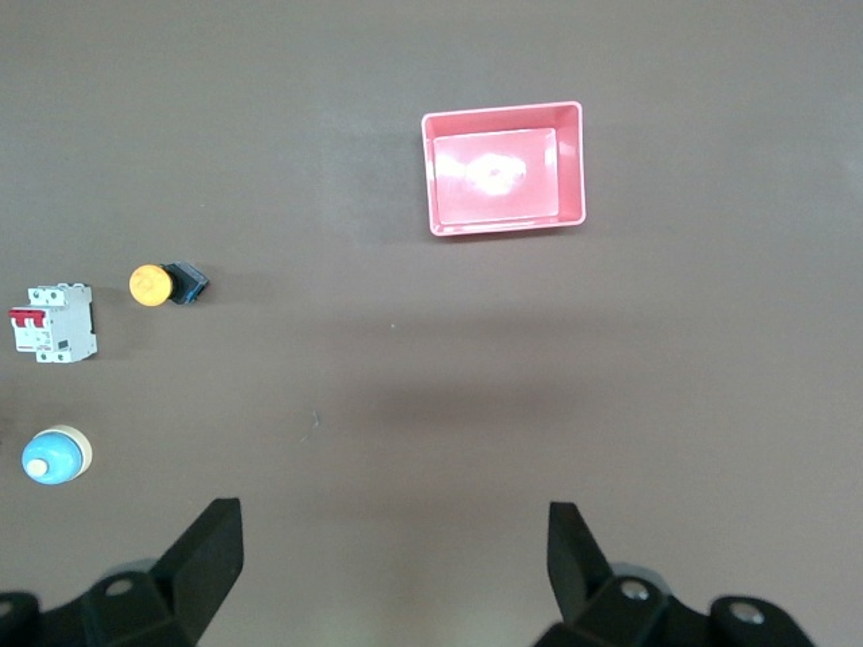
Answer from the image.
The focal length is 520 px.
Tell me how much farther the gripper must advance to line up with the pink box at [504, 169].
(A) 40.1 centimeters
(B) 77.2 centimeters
A
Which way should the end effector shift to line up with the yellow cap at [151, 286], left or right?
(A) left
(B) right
A
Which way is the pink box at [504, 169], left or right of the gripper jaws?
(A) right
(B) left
A
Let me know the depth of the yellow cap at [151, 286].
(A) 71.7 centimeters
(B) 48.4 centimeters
B
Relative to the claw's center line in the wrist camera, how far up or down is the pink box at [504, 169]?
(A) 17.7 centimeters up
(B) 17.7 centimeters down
A
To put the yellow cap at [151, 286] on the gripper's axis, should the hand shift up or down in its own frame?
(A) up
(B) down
A
